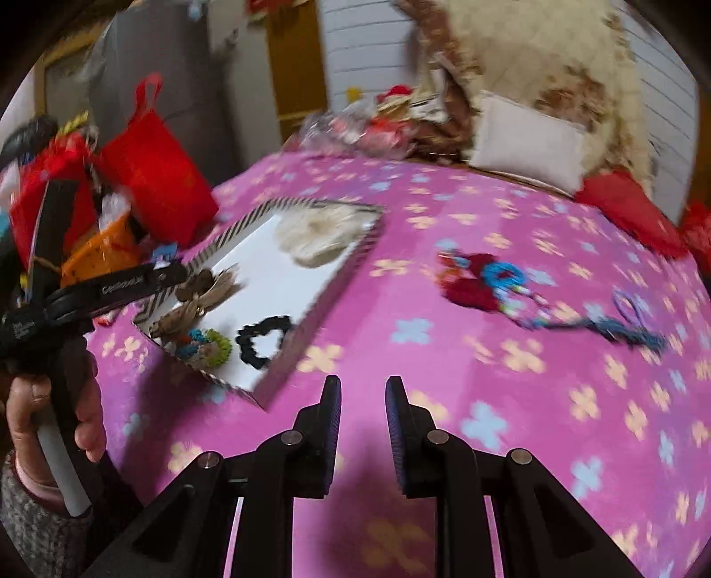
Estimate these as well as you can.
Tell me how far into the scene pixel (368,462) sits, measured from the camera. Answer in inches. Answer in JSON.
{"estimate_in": 7.3}
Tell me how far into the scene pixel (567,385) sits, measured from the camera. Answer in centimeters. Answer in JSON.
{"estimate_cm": 20.6}
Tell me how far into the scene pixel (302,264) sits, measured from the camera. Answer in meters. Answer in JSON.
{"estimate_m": 0.362}
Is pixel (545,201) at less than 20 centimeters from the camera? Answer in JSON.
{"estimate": false}
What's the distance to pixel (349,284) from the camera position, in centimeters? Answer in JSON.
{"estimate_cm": 32.8}
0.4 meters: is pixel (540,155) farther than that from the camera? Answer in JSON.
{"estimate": true}
